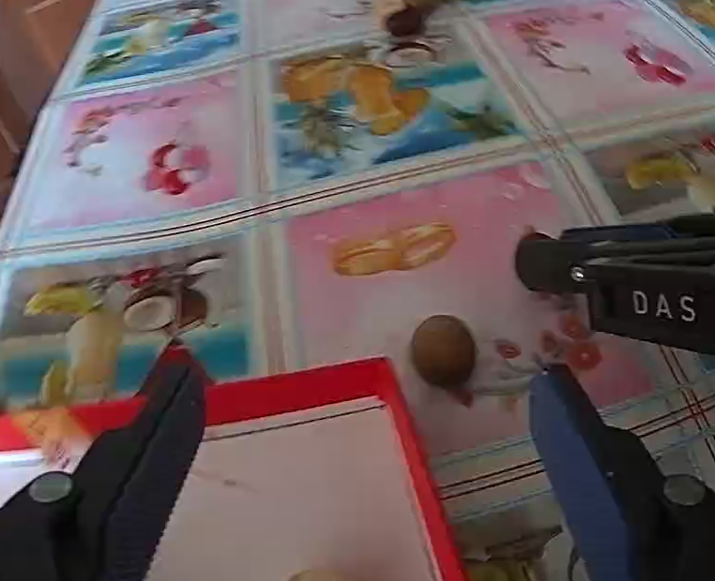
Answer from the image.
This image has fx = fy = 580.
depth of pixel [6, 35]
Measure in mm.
1019 mm
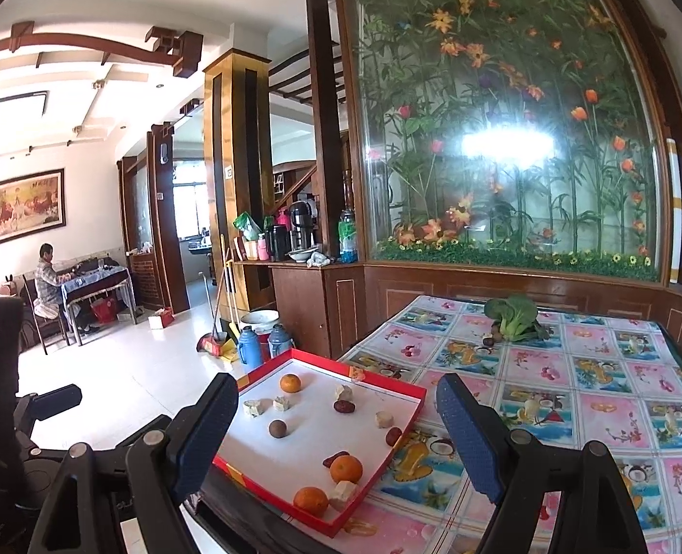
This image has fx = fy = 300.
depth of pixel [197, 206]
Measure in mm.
4808 mm
